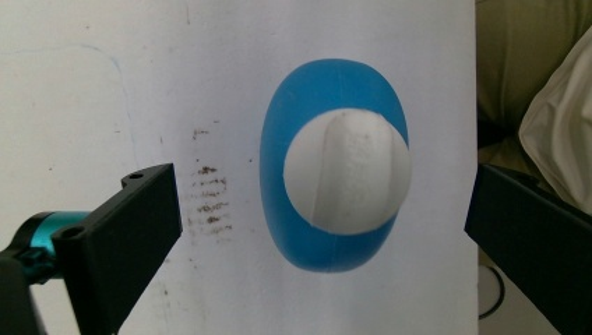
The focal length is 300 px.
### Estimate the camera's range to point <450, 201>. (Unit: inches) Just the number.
10.7

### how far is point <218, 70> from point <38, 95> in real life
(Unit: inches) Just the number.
6.2

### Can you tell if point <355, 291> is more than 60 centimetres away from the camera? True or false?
false

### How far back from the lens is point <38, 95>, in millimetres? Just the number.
260

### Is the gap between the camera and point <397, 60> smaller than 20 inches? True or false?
true

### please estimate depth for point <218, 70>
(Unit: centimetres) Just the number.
25.7

